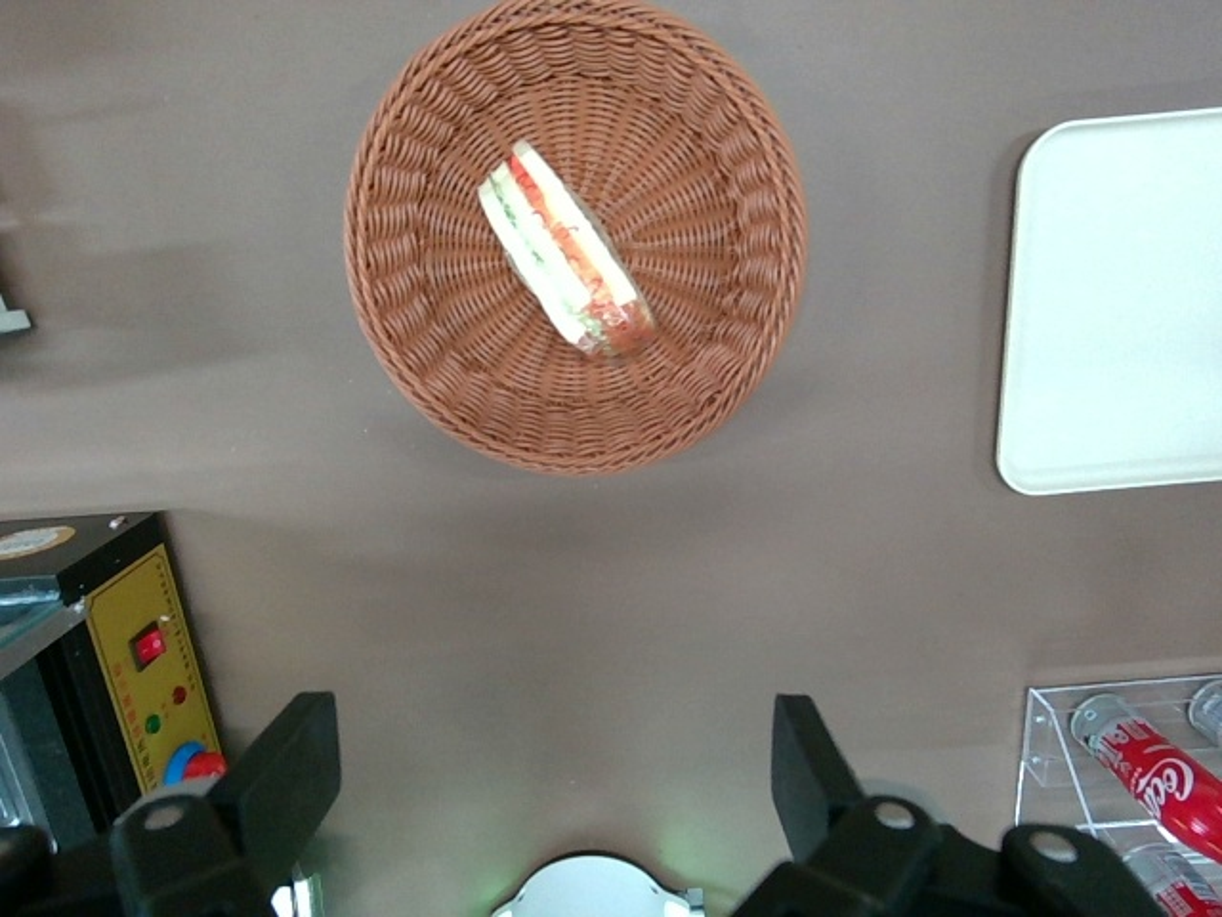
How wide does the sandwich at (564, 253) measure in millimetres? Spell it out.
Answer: fifty-one millimetres
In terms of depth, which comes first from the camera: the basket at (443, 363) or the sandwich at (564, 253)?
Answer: the sandwich
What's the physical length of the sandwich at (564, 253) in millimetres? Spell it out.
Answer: one hundred thirty-six millimetres
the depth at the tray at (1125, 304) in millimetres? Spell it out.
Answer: five hundred thirty-one millimetres
